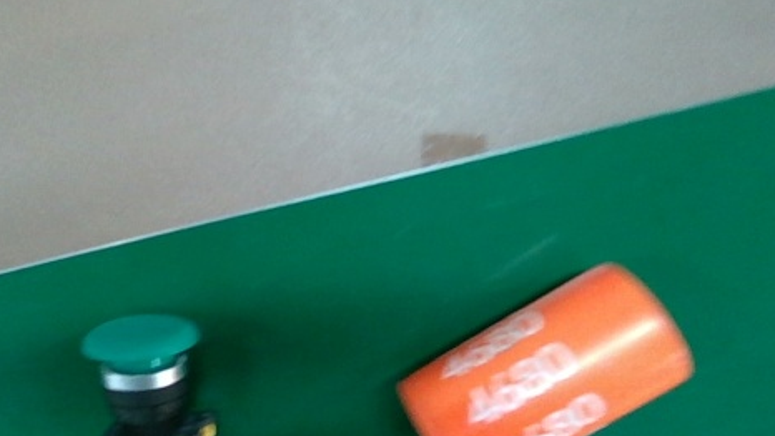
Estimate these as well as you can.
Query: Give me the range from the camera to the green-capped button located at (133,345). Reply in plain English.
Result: Relative to the camera, the green-capped button located at (133,345) sits at a depth of 22.3 cm.
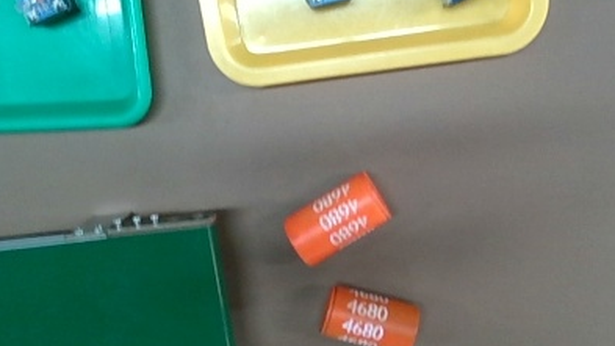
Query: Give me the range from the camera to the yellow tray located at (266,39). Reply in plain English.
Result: Relative to the camera, the yellow tray located at (266,39) sits at a depth of 49.0 cm.
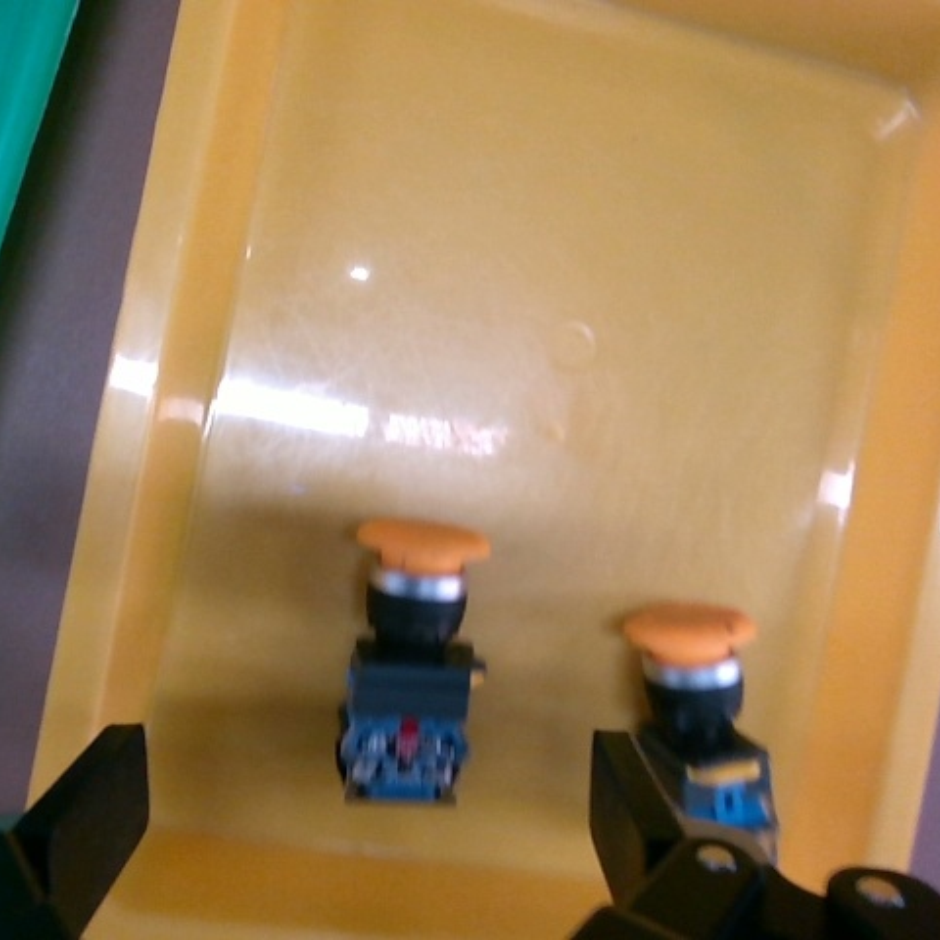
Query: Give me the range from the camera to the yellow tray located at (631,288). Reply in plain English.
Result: Relative to the camera, the yellow tray located at (631,288) sits at a depth of 24.8 cm.
